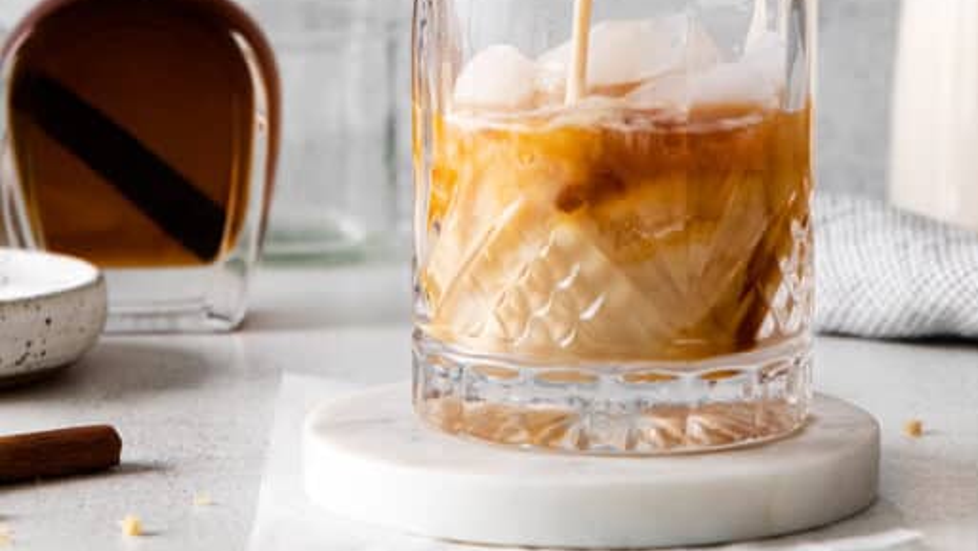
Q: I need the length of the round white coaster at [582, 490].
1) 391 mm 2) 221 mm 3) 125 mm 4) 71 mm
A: 3)
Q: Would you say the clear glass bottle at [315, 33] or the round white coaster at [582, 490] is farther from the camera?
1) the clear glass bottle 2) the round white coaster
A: 1)
